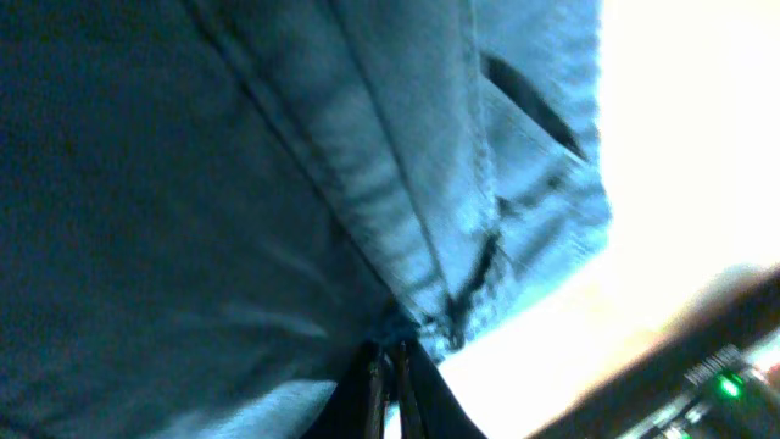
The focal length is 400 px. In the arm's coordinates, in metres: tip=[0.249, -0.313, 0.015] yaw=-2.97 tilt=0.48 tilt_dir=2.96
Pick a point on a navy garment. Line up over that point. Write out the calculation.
Navy garment: pixel (301, 182)
Where the gripper would land: (354, 297)
Error right in the image ≈ -0.009 m
Error up in the image ≈ 0.036 m
Image right, in the arm's axes = (cos(yaw), sin(yaw)) = (cos(-2.97), sin(-2.97)) = (-0.985, -0.171)
Image up, in the arm's axes = (-sin(yaw), cos(yaw)) = (0.171, -0.985)
Move = error right × image right + error up × image up = -0.009 × (-0.985, -0.171) + 0.036 × (0.171, -0.985) = (0.015, -0.034) m
Target = tip + move = (0.249, -0.313) + (0.015, -0.034) = (0.264, -0.347) m
Length of the move = √(0.015² + (-0.034)²) = 0.037 m
Lined up to begin with (within 0.02 m)? 0.037 ≥ 0.02, so no
